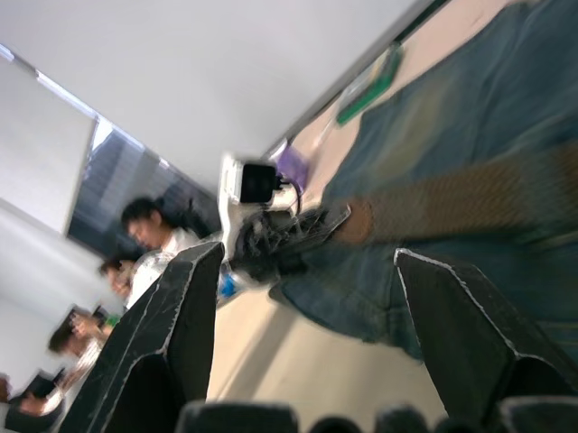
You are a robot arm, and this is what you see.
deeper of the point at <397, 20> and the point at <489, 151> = the point at <397, 20>
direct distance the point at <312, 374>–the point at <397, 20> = 75 cm
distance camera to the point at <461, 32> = 47 cm
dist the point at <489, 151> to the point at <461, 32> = 29 cm
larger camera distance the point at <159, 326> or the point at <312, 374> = the point at <312, 374>
